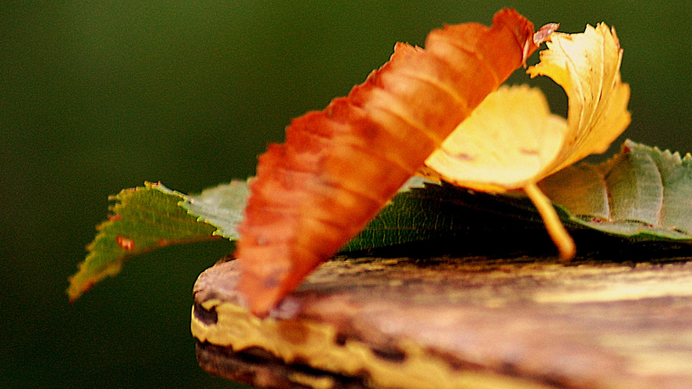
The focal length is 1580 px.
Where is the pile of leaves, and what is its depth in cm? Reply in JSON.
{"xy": [437, 168], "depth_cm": 23.6}
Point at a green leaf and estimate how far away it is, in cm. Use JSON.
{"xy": [452, 213], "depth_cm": 24.1}
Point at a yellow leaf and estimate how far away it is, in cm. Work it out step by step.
Position in the image: (532, 126)
Endpoints: (448, 182), (622, 60)
Apparent size = sqrt((622 - 448)^2 + (182 - 60)^2) = 213 px
Actual size ≈ 3.3 cm
Depth = focal length * actual size / apparent size = 1580 * 3.3 / 213 = 24.5 cm
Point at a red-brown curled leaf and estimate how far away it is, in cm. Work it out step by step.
Position in the image: (368, 150)
Endpoints: (238, 285), (516, 12)
Apparent size = sqrt((516 - 238)^2 + (285 - 12)^2) = 390 px
Actual size ≈ 5.3 cm
Depth = focal length * actual size / apparent size = 1580 * 5.3 / 390 = 21.5 cm
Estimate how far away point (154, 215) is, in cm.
23.6
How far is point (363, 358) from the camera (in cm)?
19.9
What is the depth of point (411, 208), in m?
0.239
